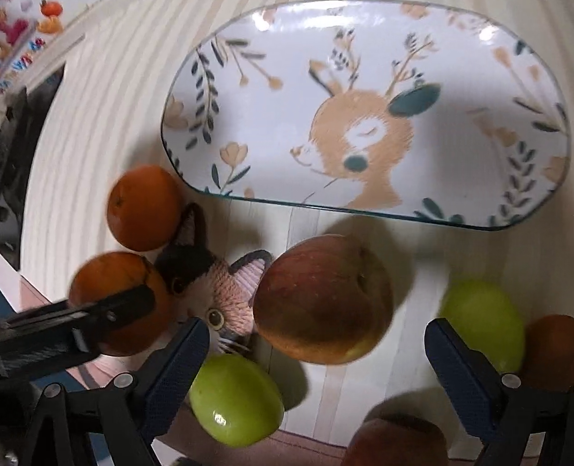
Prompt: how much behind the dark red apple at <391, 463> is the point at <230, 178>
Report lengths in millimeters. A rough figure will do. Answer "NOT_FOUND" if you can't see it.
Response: 77 millimeters

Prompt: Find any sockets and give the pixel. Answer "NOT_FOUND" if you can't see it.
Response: NOT_FOUND

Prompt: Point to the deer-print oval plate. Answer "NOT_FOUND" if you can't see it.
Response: <479, 65>

